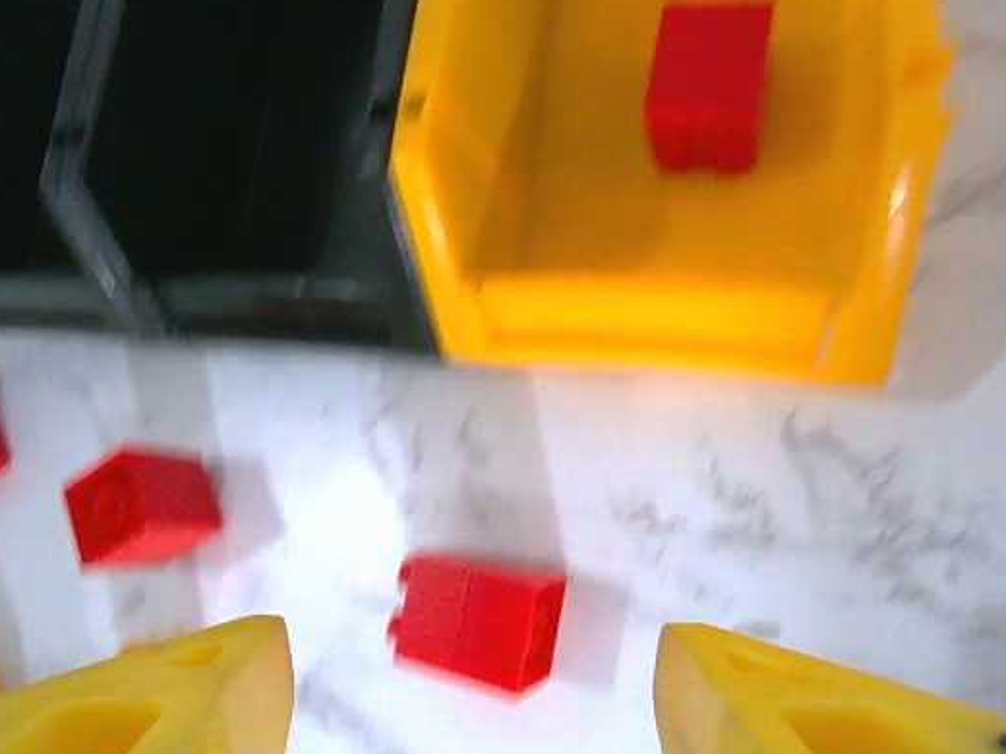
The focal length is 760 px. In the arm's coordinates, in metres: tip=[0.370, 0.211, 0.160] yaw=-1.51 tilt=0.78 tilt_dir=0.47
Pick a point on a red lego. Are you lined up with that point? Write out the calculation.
Red lego: pixel (709, 70)
Going straight down, the gripper lands at: (660, 613)
Gap right in the picture ≈ 0.029 m
Gap up in the picture ≈ 0.149 m
Picture right, in the arm's axes = (cos(yaw), sin(yaw)) = (cos(-1.51), sin(-1.51)) = (0.061, -0.998)
Picture up, in the arm's axes = (-sin(yaw), cos(yaw)) = (0.998, 0.061)
Move = gap right × picture right + gap up × picture up = 0.029 × (0.061, -0.998) + 0.149 × (0.998, 0.061) = (0.150, -0.020) m
Goal = tip + move = (0.370, 0.211) + (0.150, -0.020) = (0.520, 0.191) m
Distance to move = √(0.150² + (-0.020)²) = 0.151 m
Lined up (within 0.02 m)? 0.151 ≥ 0.02, so no
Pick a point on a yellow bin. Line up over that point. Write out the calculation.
Yellow bin: pixel (562, 252)
Going straight down, the gripper lands at: (660, 613)
Gap right in the picture ≈ -0.023 m
Gap up in the picture ≈ 0.115 m
Picture right, in the arm's axes = (cos(yaw), sin(yaw)) = (cos(-1.51), sin(-1.51)) = (0.061, -0.998)
Picture up, in the arm's axes = (-sin(yaw), cos(yaw)) = (0.998, 0.061)
Move = gap right × picture right + gap up × picture up = -0.023 × (0.061, -0.998) + 0.115 × (0.998, 0.061) = (0.113, 0.030) m
Goal = tip + move = (0.370, 0.211) + (0.113, 0.030) = (0.483, 0.241) m
Distance to move = √(0.113² + 0.030²) = 0.117 m
Lined up before the move (within 0.02 m)? 0.117 ≥ 0.02, so no
